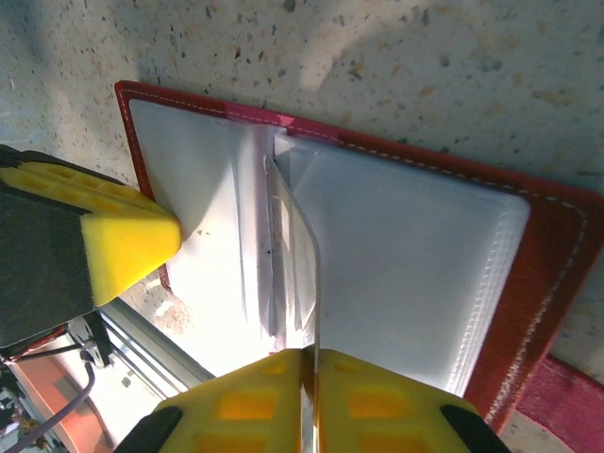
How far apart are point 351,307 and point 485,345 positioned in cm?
3.8

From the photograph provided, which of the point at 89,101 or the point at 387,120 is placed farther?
the point at 89,101

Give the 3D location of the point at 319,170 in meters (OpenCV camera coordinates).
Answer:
(0.004, -0.016, 0.101)

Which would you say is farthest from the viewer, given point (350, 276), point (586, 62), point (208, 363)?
point (208, 363)

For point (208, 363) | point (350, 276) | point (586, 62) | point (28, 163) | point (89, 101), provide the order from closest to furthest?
point (586, 62)
point (350, 276)
point (28, 163)
point (89, 101)
point (208, 363)

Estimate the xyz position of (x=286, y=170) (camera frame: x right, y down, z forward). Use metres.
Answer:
(-0.005, -0.018, 0.109)

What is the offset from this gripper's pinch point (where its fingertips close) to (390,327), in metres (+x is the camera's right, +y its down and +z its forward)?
(0.024, -0.007, 0.013)

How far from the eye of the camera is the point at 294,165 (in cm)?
10.6

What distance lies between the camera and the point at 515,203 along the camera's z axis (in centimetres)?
7.5

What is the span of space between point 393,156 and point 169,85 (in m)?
0.09

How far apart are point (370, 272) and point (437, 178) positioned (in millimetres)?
33

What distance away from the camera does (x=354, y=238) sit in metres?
0.10

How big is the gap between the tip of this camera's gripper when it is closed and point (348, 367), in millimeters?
18

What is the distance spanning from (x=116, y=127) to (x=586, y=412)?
0.20m

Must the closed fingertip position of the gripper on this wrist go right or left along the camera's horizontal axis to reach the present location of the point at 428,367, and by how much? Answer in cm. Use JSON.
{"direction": "right", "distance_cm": 3.4}

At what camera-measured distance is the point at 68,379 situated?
62.1cm

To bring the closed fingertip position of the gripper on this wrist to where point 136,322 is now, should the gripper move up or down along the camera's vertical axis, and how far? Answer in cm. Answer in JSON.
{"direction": "down", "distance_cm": 3.5}

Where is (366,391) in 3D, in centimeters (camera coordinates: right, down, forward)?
(1.2, 3.1, 7.0)

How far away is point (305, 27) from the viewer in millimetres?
90

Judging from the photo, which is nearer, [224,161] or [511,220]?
[511,220]

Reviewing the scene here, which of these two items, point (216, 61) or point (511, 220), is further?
point (216, 61)

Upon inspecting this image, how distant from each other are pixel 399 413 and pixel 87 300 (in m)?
0.11

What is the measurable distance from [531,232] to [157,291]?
0.654 ft

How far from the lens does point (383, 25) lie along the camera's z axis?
78mm

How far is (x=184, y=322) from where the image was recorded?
21.2cm

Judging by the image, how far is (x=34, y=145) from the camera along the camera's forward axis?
251mm

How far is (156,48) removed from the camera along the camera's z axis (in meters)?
0.13
